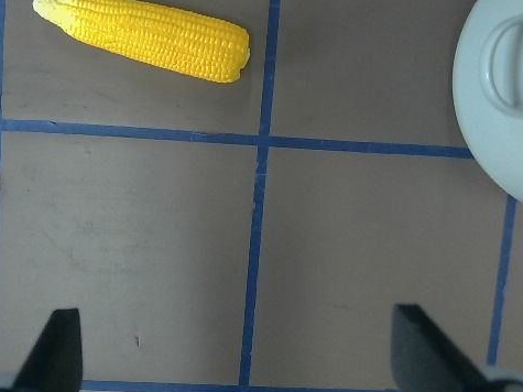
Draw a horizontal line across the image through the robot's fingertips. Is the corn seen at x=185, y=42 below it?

No.

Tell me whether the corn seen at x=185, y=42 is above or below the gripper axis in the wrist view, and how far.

It's 4.1 inches up.

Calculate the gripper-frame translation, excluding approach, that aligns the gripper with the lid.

I'd say 8.2 inches to the right and 3.5 inches up.

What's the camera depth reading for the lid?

Roughly 14.4 inches.

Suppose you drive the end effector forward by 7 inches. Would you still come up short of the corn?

yes

